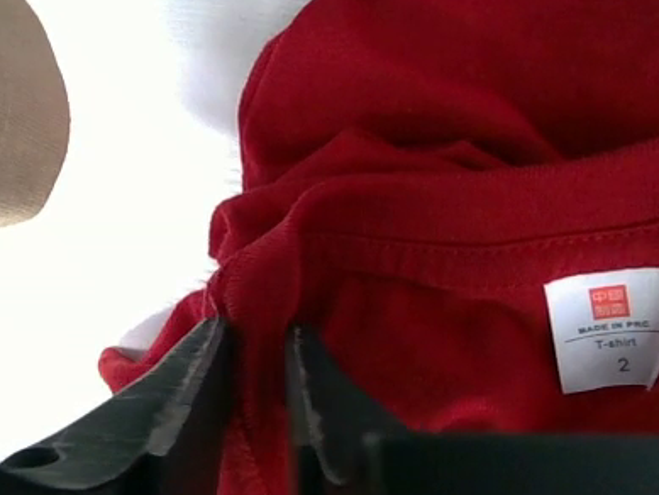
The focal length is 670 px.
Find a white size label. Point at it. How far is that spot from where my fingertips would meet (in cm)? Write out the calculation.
Where the fingertips would meet: pixel (253, 335), depth ~ 14.9 cm
White size label: pixel (610, 329), depth ~ 13.7 cm
Forward = object depth - fingertip depth = 13.7 - 14.9 = -1.2 cm
Right of the fingertips ~ 7.5 cm
Down from the fingertips ~ -0.2 cm
Distance = sqrt(forward**2 + right**2 + down**2) = sqrt((-1.2)**2 + 7.5**2 + (-0.2)**2) = 7.6 cm
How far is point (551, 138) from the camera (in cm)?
15.5
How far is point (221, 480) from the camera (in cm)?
14.5
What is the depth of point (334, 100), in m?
0.16
